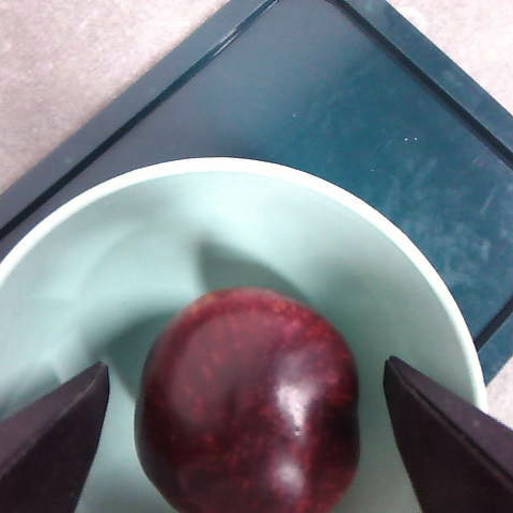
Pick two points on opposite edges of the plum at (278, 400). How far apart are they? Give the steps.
Real span: about 5.2 cm
Opposite edges: (139, 400), (357, 400)
Span in the image = 357 - 139 = 218 px
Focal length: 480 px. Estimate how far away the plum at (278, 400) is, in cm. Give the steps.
Distance = focal length * real span / span in the image = 480 * 5.2 / 218 = 11.4 cm
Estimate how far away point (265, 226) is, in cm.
14.3
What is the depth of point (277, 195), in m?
0.127
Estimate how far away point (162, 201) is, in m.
0.131
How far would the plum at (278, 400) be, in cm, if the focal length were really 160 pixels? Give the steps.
Distance = focal length * real span / span in the image = 160 * 5.2 / 218 = 3.8 cm
